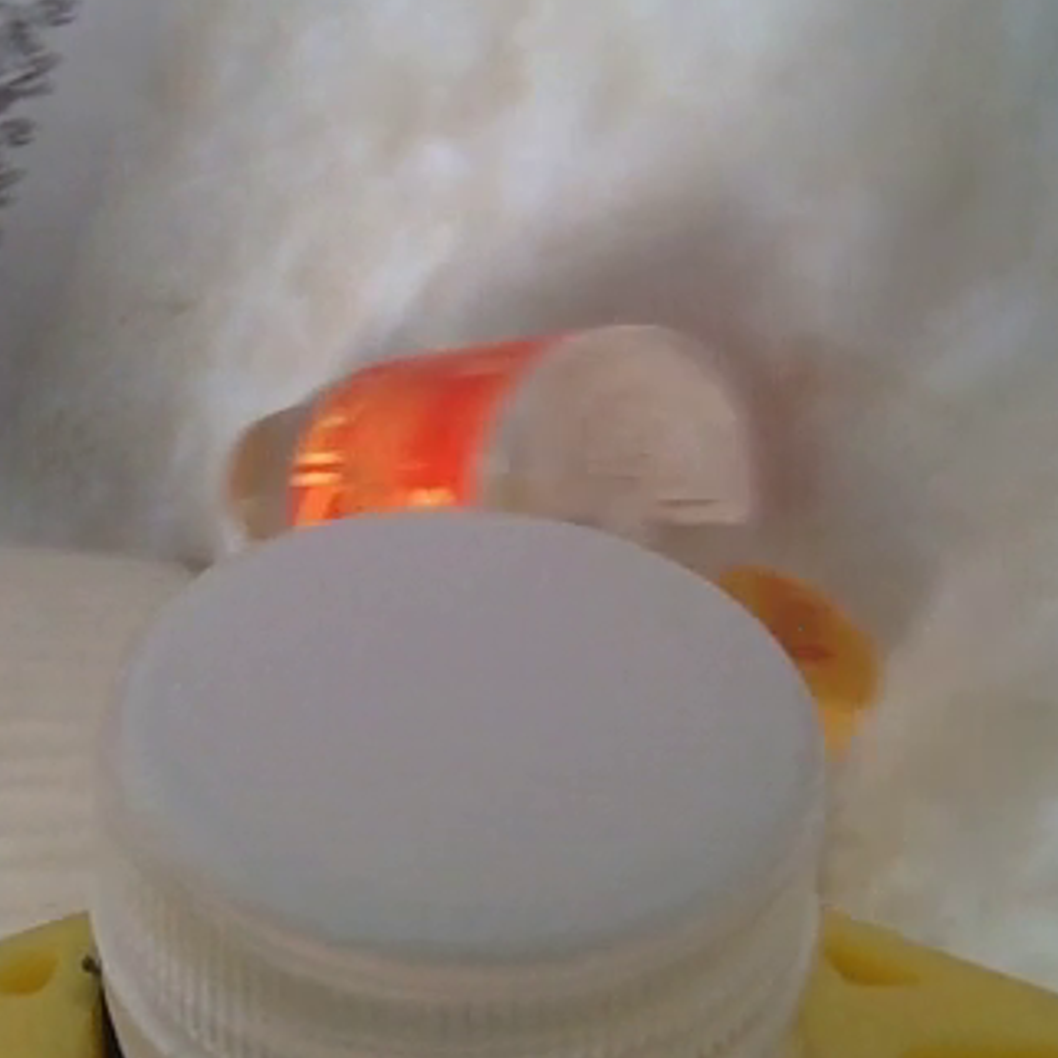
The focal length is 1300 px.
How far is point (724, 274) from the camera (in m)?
0.249
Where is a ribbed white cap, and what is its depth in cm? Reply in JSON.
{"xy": [464, 786], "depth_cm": 6.4}
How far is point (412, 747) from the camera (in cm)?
6.6
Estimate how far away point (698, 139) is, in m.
0.257
